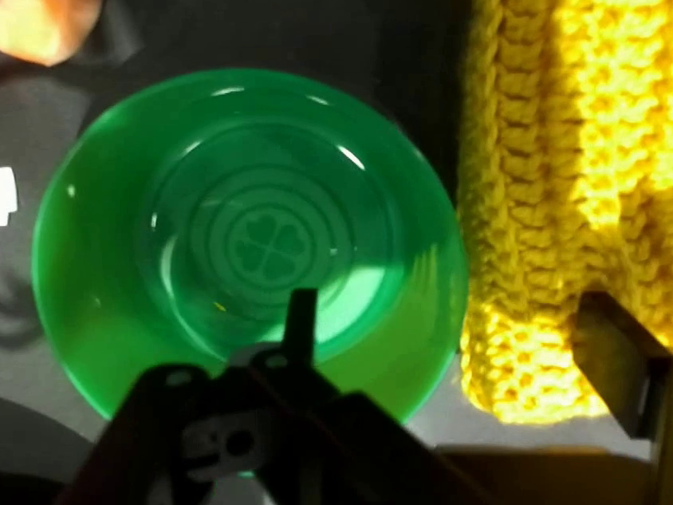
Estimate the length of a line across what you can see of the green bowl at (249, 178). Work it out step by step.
Physical size ≈ 11.8 cm
Opposite edges: (32, 242), (463, 246)
Size in pixels = √((463 - 32)² + (246 - 242)²) = 431 px
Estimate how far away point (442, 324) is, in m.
0.174
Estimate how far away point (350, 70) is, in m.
0.186
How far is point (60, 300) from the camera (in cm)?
16.6
